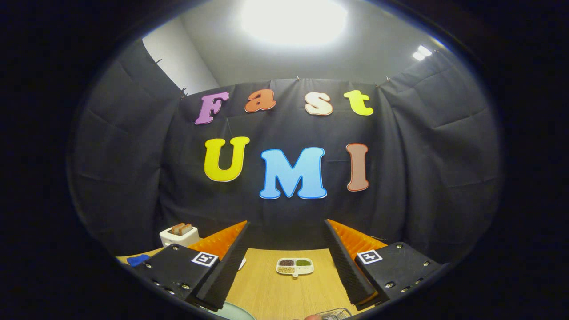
The estimated depth of point [333, 152] from the camera is 72.0 cm.
From where the picture was taken, point [275, 75] is about 126.8 cm away.
Point [254, 107] appears at a camera distance of 79.3 cm.
The depth at point [183, 184] is 65.6 cm.
Point [277, 69] lies at roughly 117.3 cm from the camera.
The direct distance between point [262, 210] and point [275, 75] works out to 147.7 cm.
